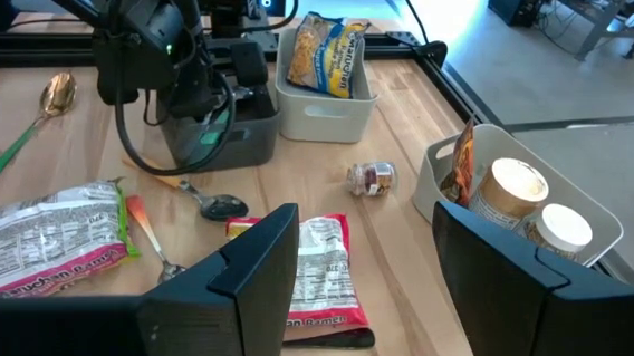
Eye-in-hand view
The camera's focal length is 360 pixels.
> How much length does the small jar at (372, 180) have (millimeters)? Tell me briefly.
Somewhere around 60 mm.
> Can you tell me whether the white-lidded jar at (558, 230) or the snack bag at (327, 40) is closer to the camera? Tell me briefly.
The white-lidded jar.
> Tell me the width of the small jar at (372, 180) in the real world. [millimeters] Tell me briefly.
Something like 40 mm.
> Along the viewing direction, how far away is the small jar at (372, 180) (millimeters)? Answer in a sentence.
I'd say 442 mm.
